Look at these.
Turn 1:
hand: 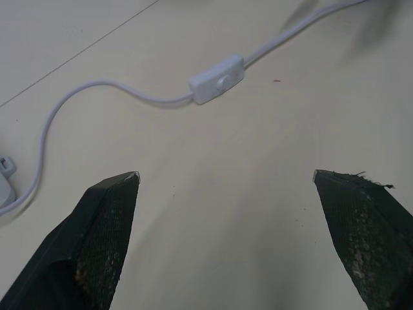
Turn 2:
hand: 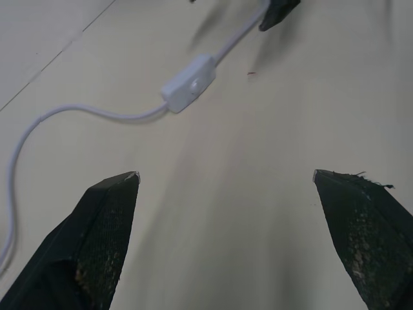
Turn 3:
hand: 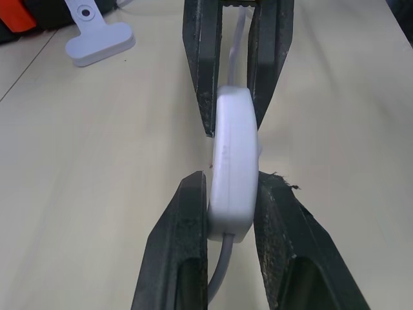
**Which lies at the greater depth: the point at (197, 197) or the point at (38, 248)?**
The point at (38, 248)

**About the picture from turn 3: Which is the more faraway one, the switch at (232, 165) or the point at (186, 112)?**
The point at (186, 112)

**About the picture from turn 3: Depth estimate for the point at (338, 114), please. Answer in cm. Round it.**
Approximately 20 centimeters

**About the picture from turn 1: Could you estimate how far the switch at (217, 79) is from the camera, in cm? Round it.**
Approximately 22 centimeters

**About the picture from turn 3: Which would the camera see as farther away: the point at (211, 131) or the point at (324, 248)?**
The point at (211, 131)

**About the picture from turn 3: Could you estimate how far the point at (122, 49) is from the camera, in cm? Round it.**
Approximately 29 centimeters

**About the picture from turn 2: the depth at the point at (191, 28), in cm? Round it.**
Approximately 28 centimeters

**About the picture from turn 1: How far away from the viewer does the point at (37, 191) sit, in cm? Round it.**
Approximately 20 centimeters

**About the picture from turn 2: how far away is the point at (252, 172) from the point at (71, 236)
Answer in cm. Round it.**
Approximately 14 centimeters

